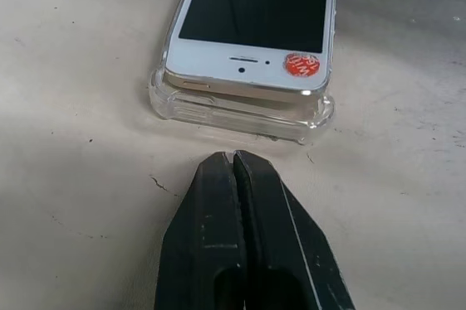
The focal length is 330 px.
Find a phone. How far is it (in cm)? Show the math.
Position in the image: (251, 35)
Edges: (176, 15), (333, 23)
Apparent size = √((333 - 176)² + (23 - 15)²) = 157 px
Actual size ≈ 5.6 cm
Distance = focal length · actual size / apparent size = 330 · 5.6 / 157 = 11.8 cm
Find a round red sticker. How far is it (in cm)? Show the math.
Position in the image: (302, 65)
Edges: (284, 64), (319, 66)
Apparent size = √((319 - 284)² + (66 - 64)²) = 35 px
Actual size ≈ 1.1 cm
Distance = focal length · actual size / apparent size = 330 · 1.1 / 35 = 10.4 cm
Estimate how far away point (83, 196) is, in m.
0.10
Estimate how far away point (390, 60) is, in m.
0.13
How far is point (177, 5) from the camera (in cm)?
14.3
